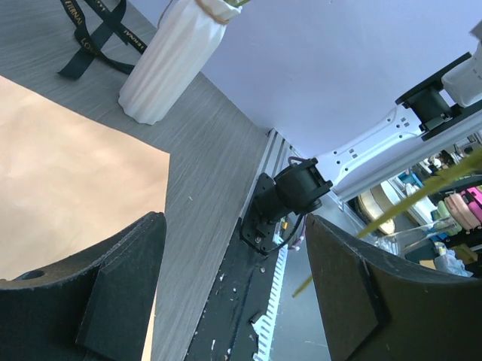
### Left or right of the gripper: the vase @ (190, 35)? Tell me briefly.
Left!

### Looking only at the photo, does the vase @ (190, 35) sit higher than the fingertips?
Yes

